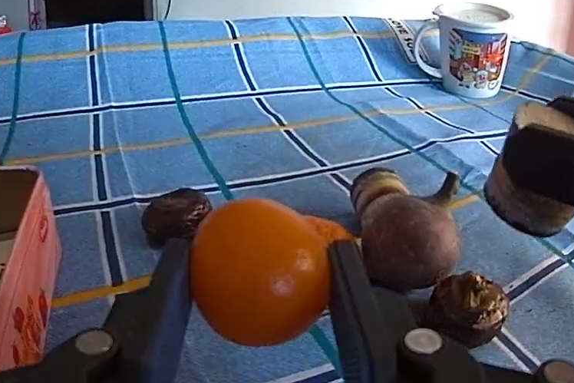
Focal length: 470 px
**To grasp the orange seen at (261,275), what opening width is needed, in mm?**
33 mm

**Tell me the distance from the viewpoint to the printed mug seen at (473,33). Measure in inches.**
18.4 in

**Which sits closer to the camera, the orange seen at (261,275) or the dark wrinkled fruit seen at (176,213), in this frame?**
the orange

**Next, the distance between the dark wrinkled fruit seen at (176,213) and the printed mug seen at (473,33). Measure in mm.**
391 mm

